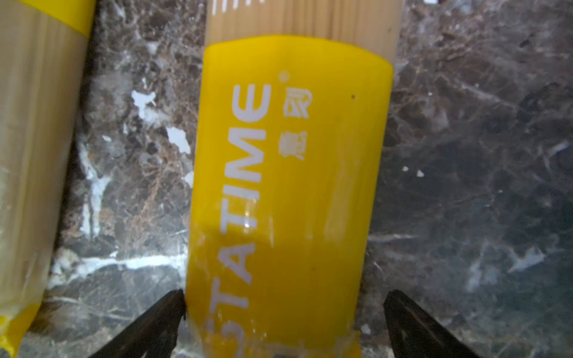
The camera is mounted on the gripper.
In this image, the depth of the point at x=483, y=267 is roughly 105 millimetres.
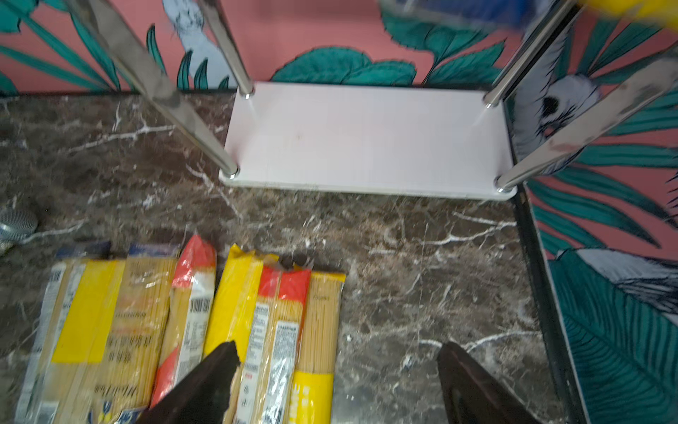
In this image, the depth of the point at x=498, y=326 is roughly 391 millimetres.
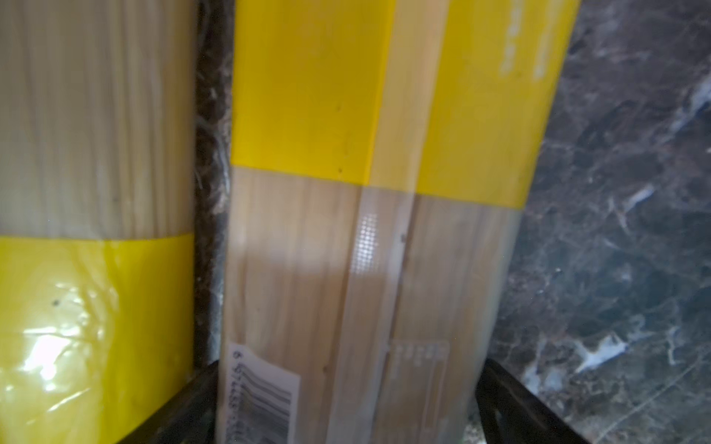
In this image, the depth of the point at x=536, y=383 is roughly 97 millimetres.
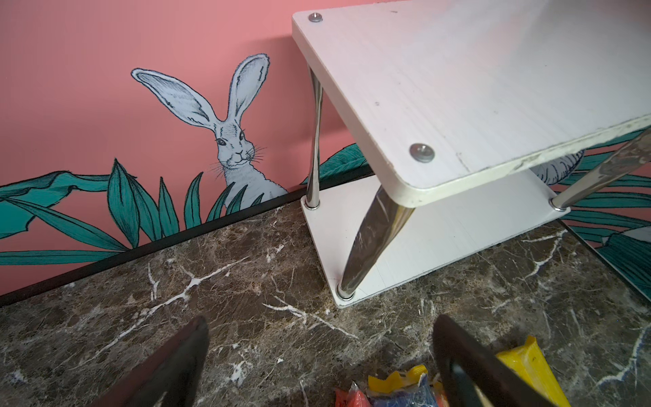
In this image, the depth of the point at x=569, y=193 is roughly 424 millimetres.
